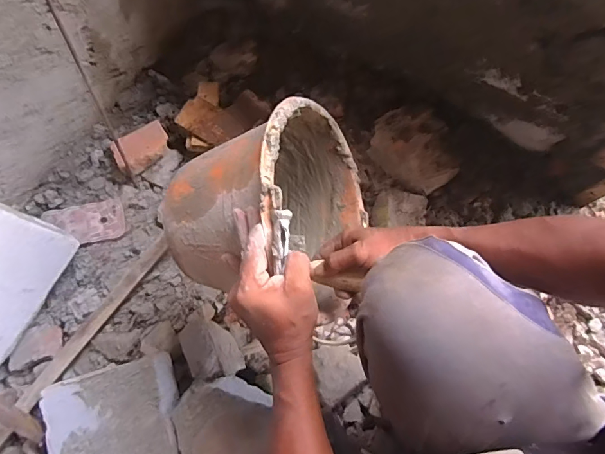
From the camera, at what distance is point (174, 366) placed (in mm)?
816

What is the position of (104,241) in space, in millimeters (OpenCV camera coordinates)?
(-388, 26, 882)

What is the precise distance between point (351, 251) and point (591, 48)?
0.46 metres

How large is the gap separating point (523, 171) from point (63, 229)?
0.92m

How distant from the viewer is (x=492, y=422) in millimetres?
327

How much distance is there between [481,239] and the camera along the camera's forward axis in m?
0.43

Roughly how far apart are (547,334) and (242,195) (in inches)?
12.90

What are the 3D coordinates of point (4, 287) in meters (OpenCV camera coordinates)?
(-0.493, 0.098, 0.767)

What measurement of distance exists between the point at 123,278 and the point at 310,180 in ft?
1.34

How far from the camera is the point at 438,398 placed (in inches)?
13.11

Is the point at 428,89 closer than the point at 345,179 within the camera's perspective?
No

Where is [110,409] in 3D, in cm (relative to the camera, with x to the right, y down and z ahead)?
(-30.8, 29.5, 73.9)

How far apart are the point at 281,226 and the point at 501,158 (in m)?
0.60

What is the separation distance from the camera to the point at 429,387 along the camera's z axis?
0.33 m

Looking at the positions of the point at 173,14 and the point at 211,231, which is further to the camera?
the point at 173,14

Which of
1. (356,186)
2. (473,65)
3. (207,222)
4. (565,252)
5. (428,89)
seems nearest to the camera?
(565,252)

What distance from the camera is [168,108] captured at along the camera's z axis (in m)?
0.96

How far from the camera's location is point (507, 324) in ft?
1.07

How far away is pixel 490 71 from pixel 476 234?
0.42 m

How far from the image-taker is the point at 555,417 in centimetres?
34.2

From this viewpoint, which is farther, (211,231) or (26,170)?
(26,170)

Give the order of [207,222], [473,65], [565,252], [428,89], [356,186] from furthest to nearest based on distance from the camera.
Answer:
1. [428,89]
2. [473,65]
3. [356,186]
4. [207,222]
5. [565,252]

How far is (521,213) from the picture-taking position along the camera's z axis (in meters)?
0.80
